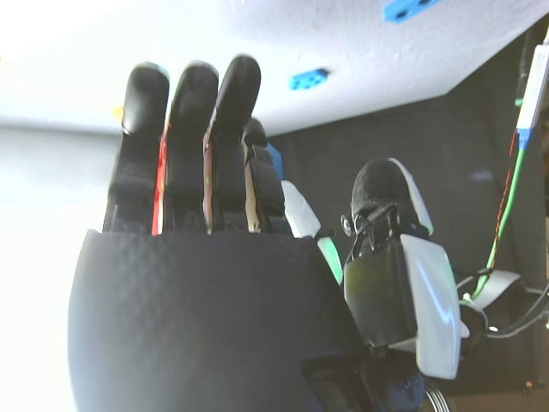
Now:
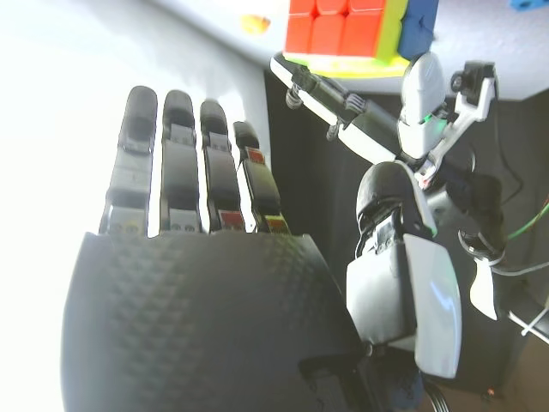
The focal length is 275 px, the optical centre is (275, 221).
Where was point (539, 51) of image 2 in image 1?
[440, 51]
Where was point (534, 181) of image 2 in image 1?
[488, 165]
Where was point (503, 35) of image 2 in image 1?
[397, 48]
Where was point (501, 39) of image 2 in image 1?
[396, 52]
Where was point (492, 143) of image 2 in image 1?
[434, 142]
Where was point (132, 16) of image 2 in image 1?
out of view
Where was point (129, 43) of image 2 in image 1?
out of view
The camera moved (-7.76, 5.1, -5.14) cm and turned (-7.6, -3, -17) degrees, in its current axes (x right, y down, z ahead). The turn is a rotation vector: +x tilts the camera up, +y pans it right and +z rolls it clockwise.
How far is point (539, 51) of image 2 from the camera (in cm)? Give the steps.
Same point in image 1: (440, 51)
Lens distortion: too large to triangulate
Depth by eye ≈ 36.3 cm
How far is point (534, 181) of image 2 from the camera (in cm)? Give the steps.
Same point in image 1: (488, 165)
Lens distortion: too large to triangulate
Depth by eye ≈ 73.6 cm
